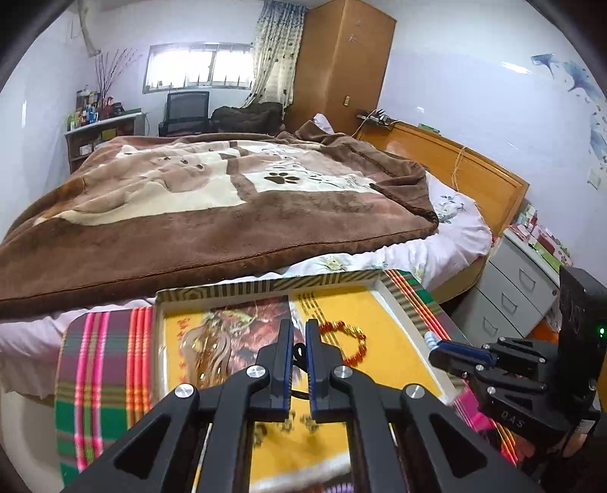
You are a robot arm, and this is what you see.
[request] Not the pixel distance, the real one: how far is the big bed near <213, 197> from the flat tray near <402, 300>? In inches, please. Round it. Reply in plain English.
[reply] The distance of the big bed near <213, 197> from the flat tray near <402, 300> is about 22 in.
[request] How far is the spot at <364, 92> to the spot at <377, 289>? In inches, please. Round it. Reply in plain English.
[reply] The actual distance between the spot at <364, 92> and the spot at <377, 289> is close to 79 in.
[request] Tell me which of the big bed near <213, 197> and the flat tray near <402, 300> sits nearer to the lens. Reply in plain English.
[reply] For the big bed near <213, 197> versus the flat tray near <402, 300>, closer to the camera is the flat tray.
[request] How far does the camera sit from the spot at <215, 339>? In inches, please. Round it. Reply in plain English.
[reply] Looking through the camera, the spot at <215, 339> is about 8 in away.
